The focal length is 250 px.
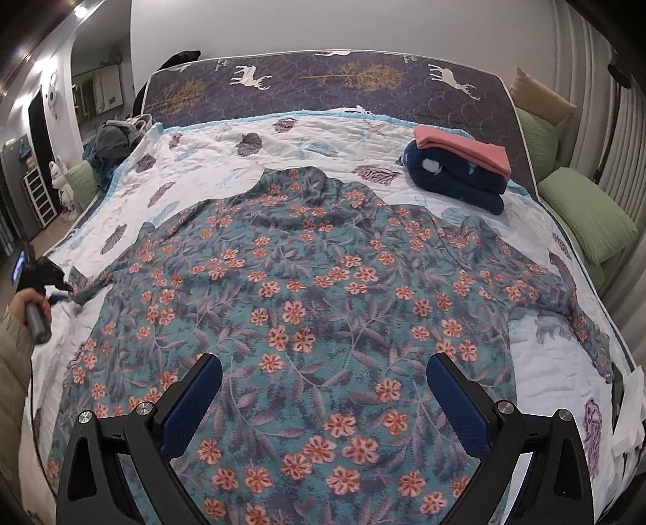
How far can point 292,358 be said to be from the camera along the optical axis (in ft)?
0.601

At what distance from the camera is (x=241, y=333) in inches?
7.76

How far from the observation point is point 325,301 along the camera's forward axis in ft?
0.705

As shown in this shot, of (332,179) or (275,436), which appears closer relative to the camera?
(275,436)

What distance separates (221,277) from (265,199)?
0.618 feet

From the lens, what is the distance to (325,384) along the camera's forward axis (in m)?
0.168

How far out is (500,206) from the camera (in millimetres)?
367

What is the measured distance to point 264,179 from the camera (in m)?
0.374

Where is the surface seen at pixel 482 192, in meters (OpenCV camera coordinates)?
(0.291, -0.169, 0.371)

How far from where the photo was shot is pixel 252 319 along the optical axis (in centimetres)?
20.8

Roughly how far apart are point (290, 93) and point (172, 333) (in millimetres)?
1110

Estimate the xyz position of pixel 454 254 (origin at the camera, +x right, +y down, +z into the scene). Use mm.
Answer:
(149, -35, 259)

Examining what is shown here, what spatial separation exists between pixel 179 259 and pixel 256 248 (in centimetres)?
9.9

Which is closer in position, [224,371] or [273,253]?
[224,371]

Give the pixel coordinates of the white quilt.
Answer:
(194, 169)

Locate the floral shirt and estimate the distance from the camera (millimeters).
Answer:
(307,299), 215 millimeters

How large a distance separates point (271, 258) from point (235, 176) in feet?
1.023

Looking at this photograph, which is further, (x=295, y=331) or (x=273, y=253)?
(x=273, y=253)

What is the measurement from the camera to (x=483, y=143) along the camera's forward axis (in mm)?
359
